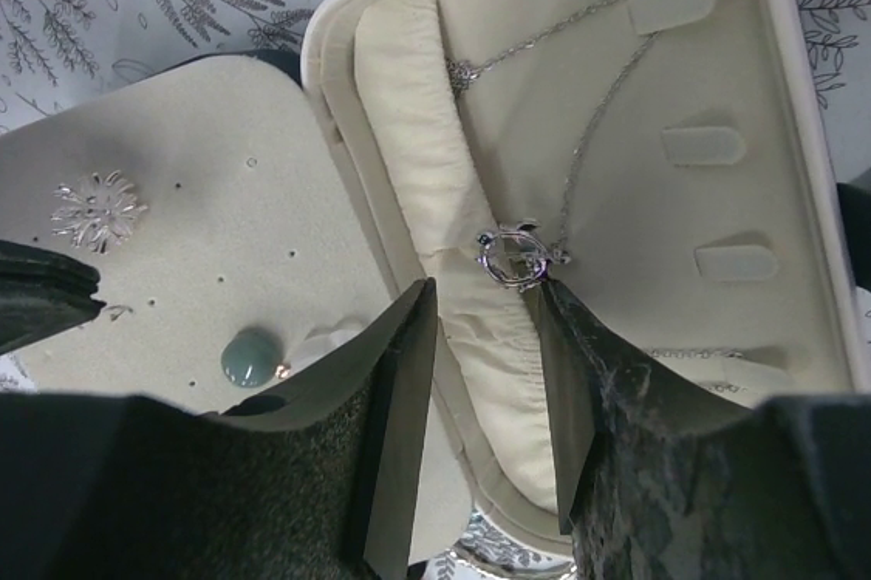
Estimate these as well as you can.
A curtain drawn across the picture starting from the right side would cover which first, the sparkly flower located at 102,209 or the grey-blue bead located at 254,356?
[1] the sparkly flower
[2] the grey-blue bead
[2] the grey-blue bead
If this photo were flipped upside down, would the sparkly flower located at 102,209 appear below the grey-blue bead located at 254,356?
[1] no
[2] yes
[2] yes
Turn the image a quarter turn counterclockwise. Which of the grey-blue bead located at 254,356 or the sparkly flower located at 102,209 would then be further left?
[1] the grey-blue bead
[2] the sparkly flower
[2] the sparkly flower
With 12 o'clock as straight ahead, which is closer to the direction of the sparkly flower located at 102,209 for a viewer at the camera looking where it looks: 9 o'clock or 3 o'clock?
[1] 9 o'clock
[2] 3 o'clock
[1] 9 o'clock
